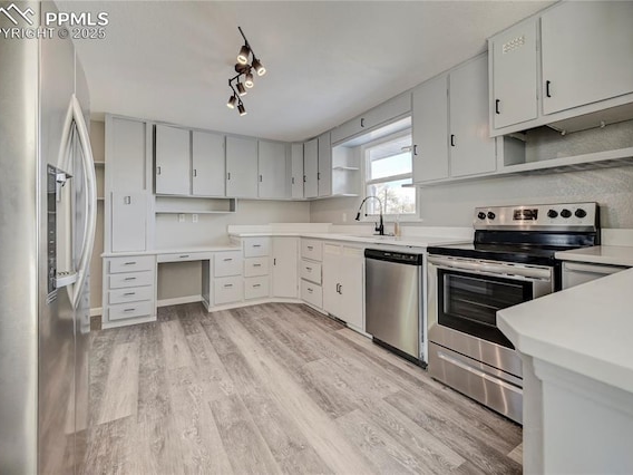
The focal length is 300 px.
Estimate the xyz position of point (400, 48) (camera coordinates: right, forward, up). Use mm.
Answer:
(610, 2157, 1359)

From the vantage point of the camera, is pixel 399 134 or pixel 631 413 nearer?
pixel 631 413

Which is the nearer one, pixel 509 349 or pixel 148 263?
pixel 509 349

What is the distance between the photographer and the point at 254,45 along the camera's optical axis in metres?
2.13

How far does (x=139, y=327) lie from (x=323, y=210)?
2.83 meters

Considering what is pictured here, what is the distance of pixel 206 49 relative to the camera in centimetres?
220

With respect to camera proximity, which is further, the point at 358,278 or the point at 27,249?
the point at 358,278

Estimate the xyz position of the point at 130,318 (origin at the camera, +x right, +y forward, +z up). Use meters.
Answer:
(-2.03, 3.39, -0.89)

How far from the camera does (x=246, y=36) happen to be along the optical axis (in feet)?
6.69

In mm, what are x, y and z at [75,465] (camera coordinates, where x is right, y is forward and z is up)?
(-925, 1195, -876)

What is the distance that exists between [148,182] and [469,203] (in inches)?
139

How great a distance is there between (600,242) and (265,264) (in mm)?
3340

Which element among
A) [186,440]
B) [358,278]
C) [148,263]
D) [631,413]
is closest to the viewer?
[631,413]

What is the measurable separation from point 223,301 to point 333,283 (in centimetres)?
146

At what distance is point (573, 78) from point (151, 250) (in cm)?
401

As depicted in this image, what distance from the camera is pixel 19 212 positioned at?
0.77 meters

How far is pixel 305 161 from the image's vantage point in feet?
14.9

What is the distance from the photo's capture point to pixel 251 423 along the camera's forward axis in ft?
5.51

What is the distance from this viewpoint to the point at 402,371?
221cm

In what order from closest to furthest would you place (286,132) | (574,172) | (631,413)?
(631,413) < (574,172) < (286,132)

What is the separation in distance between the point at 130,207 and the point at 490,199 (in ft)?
12.2

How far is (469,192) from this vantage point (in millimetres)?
2570

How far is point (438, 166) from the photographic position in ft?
8.32
